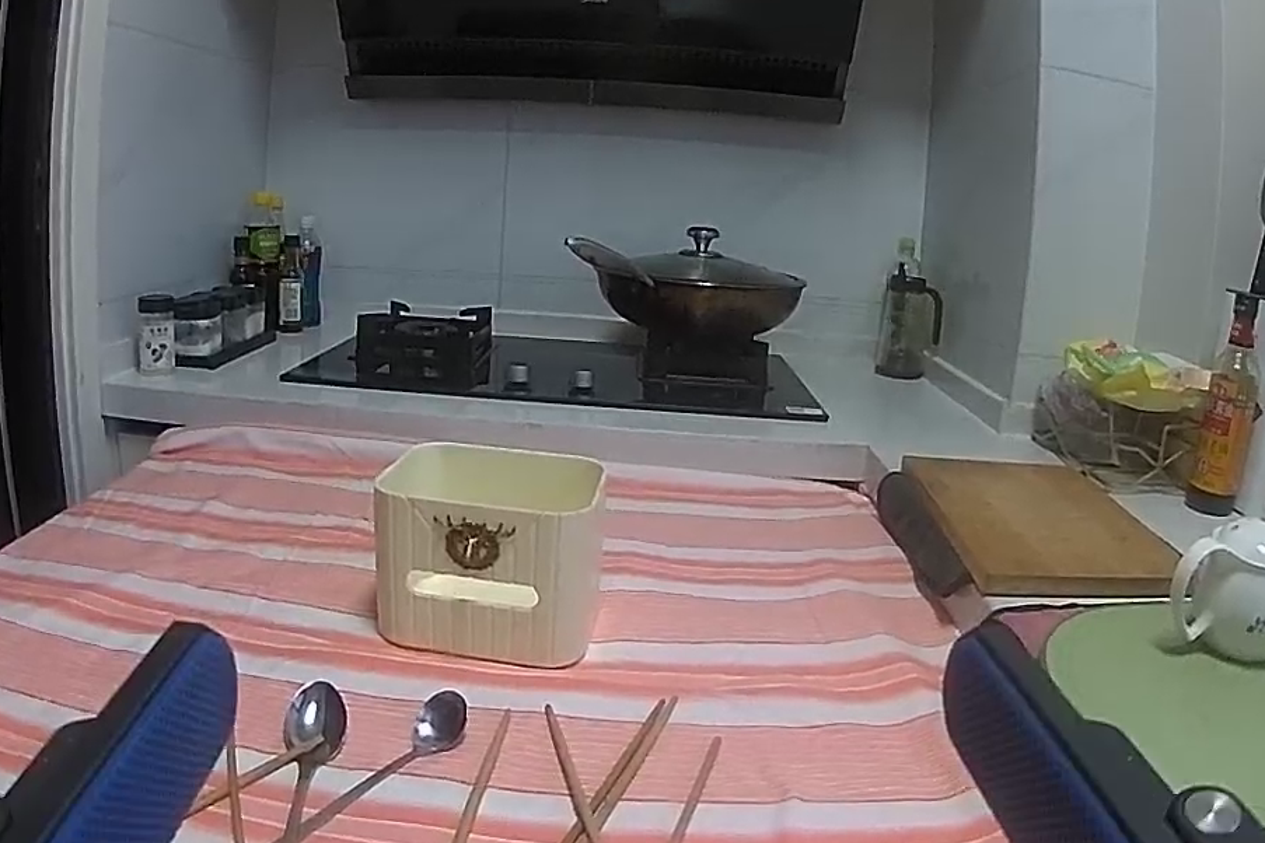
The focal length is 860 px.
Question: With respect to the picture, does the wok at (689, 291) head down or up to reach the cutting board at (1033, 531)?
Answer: down

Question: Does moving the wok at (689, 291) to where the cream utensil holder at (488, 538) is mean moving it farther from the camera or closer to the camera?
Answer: closer

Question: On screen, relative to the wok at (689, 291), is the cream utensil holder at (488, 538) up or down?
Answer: down

